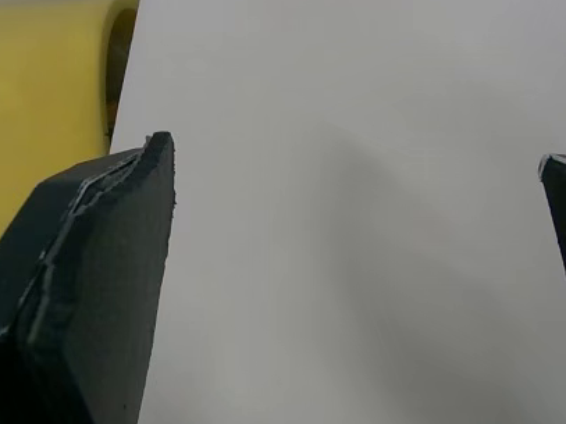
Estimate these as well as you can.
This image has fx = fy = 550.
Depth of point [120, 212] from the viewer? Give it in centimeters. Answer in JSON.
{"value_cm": 7.0}

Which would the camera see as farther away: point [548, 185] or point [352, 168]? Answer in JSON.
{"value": "point [352, 168]"}

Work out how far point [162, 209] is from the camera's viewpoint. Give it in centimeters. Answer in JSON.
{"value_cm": 9.1}

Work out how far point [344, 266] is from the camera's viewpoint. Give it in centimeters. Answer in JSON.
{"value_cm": 13.7}

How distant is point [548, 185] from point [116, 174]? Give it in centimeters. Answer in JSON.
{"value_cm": 7.3}

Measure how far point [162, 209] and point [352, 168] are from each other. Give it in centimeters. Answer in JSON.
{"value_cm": 7.2}

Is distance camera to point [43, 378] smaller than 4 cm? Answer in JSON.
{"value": false}

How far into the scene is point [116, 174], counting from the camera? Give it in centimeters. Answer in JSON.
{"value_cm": 7.8}

